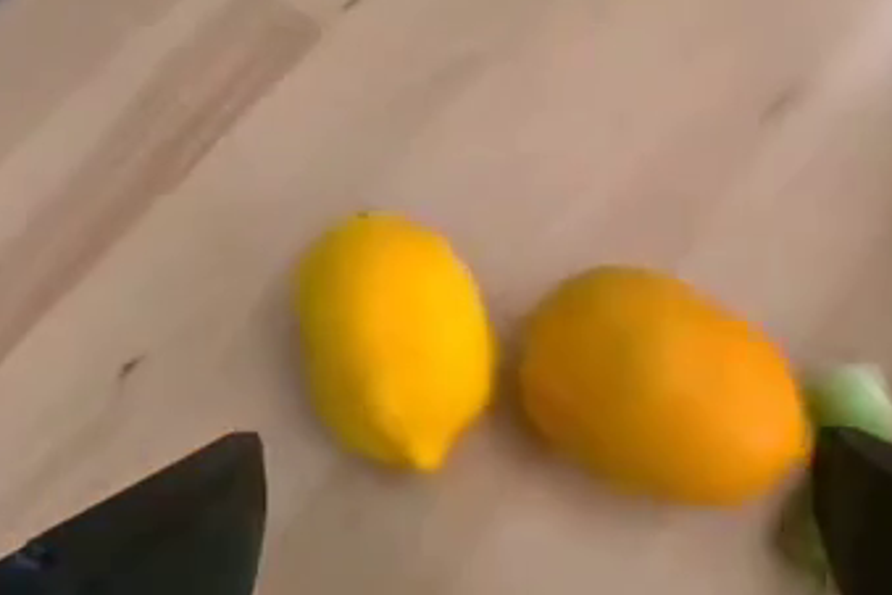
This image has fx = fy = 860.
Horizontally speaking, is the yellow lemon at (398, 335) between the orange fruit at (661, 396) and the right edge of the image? No.
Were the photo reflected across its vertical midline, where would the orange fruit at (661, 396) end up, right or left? Left.
